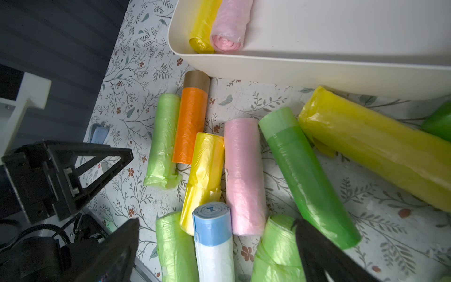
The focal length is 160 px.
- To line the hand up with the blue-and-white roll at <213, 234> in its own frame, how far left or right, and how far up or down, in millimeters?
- 6 mm to the left / 78 mm down.
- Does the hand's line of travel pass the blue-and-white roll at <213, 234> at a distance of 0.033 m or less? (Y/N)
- N.
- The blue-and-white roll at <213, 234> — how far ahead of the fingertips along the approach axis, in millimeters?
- 50 mm.
